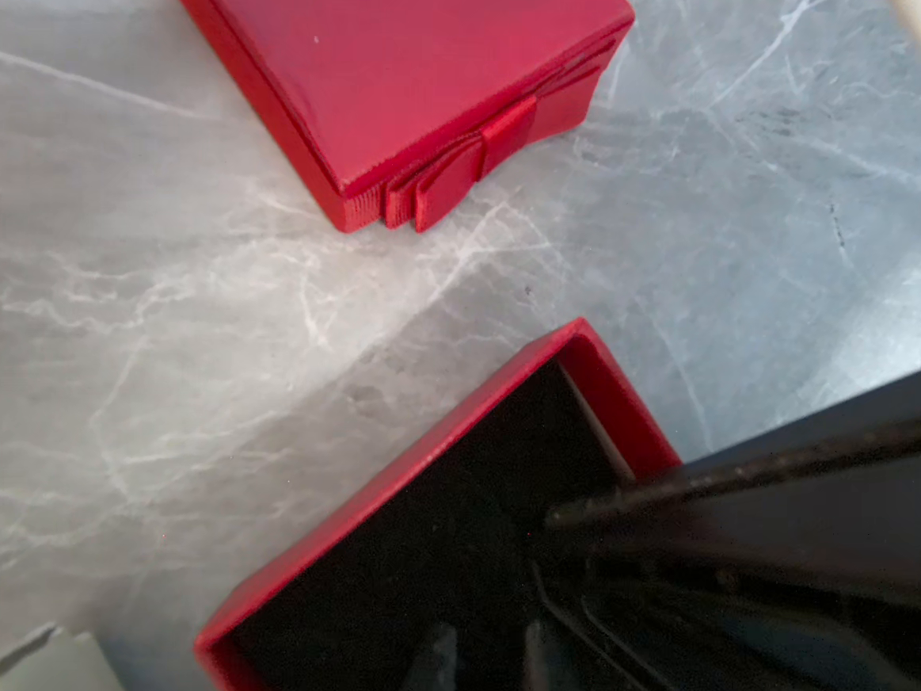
In the image from the wrist camera, what shift lines the gripper up on the small red box near column 416, row 20?
1: left 16 mm, down 95 mm
2: left 16 mm, up 95 mm
-> 2
How far does the hand need to go straight ahead to be even with the small red box near column 416, row 20?
1: 69 mm
2: 104 mm
3: 156 mm
-> 1
